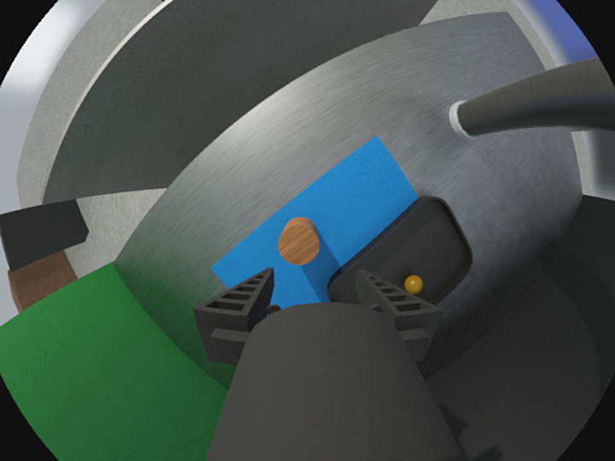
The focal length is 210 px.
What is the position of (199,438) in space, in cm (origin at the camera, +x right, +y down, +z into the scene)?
(-28.0, 53.8, 30.1)

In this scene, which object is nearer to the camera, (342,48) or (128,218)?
(342,48)

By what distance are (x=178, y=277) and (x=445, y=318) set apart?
26.70 inches

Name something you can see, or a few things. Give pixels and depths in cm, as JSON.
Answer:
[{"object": "tray", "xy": [411, 253], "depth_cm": 39.8}, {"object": "ball", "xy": [413, 284], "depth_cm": 37.5}, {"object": "cylinder", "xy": [299, 242], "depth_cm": 31.3}]

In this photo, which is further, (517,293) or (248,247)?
(517,293)

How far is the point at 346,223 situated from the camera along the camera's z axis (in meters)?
0.39

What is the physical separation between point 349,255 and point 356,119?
0.26 m

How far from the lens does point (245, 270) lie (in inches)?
16.15

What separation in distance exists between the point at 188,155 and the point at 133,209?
974mm

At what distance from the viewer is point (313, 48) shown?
611 mm

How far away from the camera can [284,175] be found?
1.222 ft

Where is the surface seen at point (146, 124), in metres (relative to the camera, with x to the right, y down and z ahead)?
(-0.467, -0.309, 0.431)

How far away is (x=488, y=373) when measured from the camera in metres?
0.35

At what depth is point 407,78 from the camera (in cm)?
32.4

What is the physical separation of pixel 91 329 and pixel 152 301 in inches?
7.78

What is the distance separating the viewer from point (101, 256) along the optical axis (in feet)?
4.48

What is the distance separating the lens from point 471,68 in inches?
11.89

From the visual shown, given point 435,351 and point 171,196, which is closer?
point 171,196
